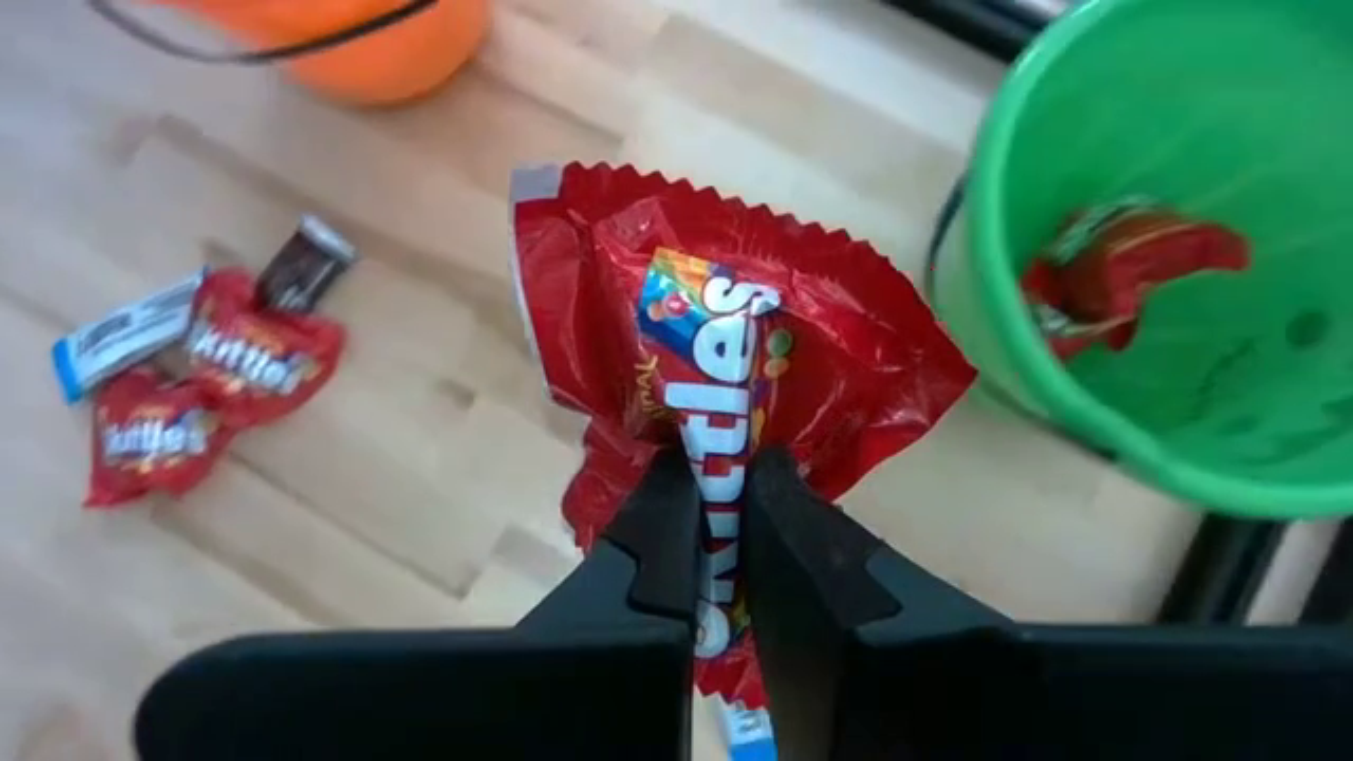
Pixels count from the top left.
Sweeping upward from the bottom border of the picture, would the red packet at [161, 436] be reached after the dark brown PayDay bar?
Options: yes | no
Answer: no
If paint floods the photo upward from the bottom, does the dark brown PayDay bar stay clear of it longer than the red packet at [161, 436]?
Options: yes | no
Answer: yes
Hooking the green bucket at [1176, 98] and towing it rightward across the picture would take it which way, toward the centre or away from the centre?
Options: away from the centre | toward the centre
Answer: away from the centre
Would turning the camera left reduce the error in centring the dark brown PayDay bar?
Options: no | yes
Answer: yes
